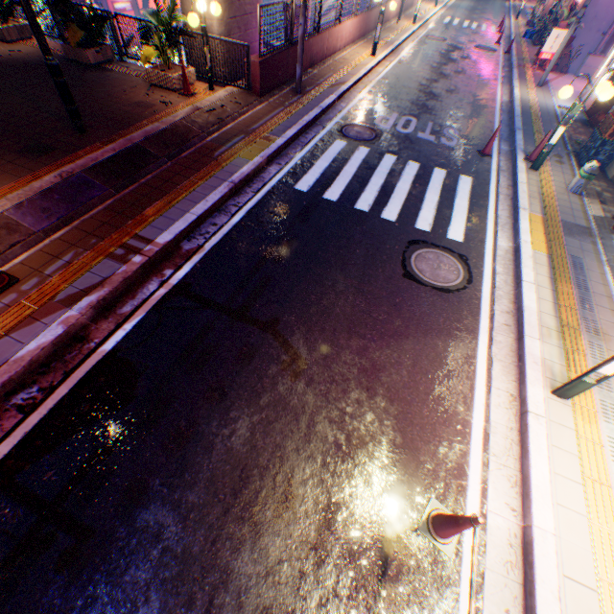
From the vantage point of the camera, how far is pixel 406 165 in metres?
8.73

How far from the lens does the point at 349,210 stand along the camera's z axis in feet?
23.2

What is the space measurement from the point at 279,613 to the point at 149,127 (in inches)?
377

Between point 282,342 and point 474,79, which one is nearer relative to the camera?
point 282,342

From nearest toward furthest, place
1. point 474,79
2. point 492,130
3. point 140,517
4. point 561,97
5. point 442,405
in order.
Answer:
point 140,517
point 442,405
point 561,97
point 492,130
point 474,79

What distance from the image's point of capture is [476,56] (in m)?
18.3

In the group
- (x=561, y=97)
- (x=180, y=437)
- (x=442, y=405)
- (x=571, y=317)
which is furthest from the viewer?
(x=561, y=97)

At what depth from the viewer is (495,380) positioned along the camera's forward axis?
15.3 feet

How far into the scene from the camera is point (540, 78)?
14.2 m

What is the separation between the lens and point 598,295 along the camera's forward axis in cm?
577

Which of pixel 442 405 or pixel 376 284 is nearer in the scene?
pixel 442 405

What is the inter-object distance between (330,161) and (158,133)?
14.4 ft

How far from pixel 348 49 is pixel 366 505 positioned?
63.6ft

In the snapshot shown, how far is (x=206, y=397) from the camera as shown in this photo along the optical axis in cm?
407

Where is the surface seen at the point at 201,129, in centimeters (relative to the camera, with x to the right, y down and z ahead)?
(-282, -478, 824)

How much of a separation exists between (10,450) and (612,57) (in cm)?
2098

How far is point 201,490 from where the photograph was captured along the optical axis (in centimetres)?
342

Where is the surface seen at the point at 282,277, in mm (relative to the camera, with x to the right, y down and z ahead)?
(-443, -530, 5559)

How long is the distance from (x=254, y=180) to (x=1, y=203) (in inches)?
187

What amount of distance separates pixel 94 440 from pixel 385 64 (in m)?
18.8

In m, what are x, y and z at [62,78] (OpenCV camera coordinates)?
(-5.12, -4.80, 6.44)

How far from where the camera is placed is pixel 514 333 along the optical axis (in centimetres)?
525

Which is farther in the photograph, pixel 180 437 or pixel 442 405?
pixel 442 405
